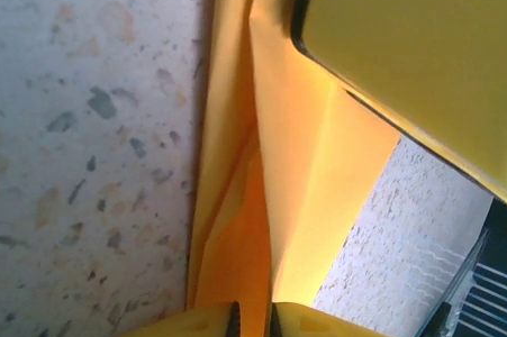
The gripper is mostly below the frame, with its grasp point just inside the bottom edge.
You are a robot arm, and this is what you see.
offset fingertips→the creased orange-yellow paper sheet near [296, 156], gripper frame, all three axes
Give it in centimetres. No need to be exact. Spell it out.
right: one centimetre / up: three centimetres / forward: two centimetres

